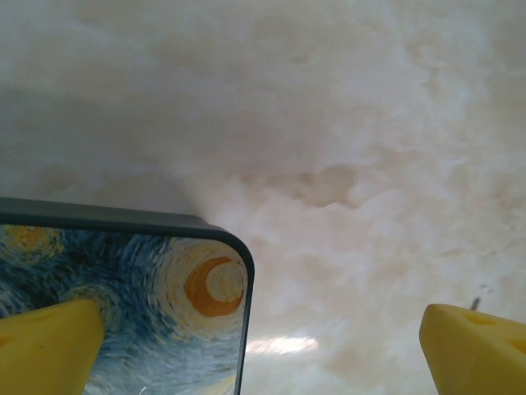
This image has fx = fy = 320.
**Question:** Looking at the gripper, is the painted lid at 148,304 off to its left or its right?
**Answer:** left

